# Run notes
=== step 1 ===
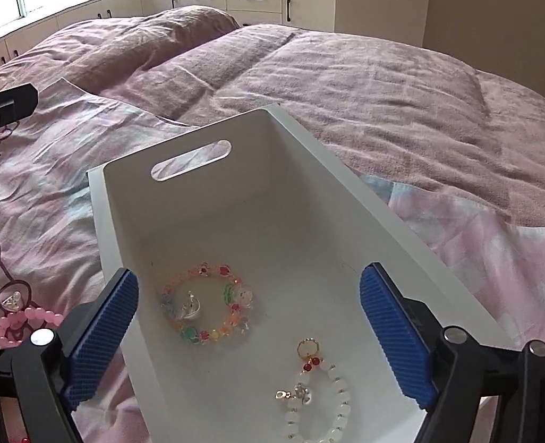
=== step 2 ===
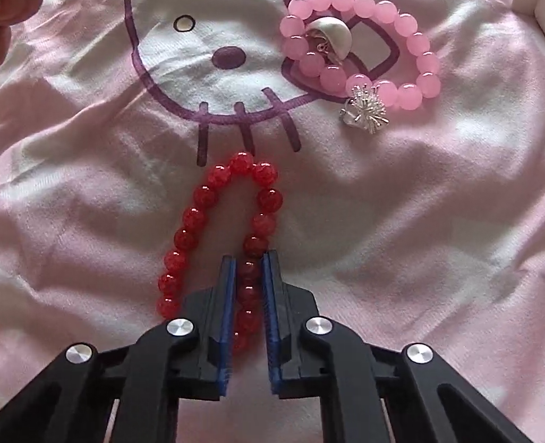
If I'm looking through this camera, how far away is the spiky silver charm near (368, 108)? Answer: 13 cm.
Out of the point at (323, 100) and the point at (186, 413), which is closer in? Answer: The point at (186, 413).
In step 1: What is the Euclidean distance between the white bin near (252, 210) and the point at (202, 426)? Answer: 22 cm.
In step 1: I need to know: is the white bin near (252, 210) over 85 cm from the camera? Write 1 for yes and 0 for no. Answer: 0
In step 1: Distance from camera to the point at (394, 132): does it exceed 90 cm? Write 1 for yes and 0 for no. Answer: 0
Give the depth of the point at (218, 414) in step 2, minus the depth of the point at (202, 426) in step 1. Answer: -10 cm.
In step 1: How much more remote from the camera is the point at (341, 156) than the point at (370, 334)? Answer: 14 cm.
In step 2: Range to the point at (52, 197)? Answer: 12 cm.
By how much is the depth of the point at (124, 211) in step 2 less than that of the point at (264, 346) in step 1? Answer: 12 cm.
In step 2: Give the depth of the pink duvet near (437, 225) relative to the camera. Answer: 12 cm.
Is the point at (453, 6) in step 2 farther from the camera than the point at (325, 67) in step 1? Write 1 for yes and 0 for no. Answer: 0
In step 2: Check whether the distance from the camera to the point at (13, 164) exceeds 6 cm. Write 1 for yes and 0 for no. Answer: 1
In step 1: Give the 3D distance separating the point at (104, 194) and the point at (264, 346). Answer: 17 cm.
